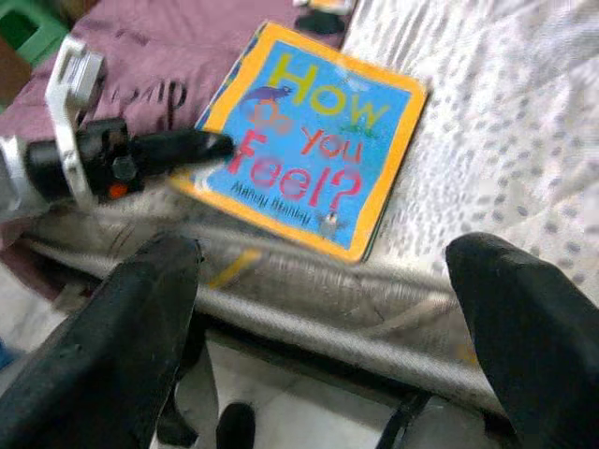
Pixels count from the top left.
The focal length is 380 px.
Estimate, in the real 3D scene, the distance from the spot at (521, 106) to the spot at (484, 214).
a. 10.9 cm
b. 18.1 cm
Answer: a.
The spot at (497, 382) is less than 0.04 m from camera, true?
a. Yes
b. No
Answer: b.
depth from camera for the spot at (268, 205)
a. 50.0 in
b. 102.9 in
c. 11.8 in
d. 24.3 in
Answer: c.
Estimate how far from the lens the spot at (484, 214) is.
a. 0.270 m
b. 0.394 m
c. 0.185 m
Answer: a.
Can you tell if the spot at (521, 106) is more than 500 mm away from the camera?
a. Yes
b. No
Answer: b.
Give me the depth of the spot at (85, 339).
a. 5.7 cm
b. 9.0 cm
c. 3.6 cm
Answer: a.
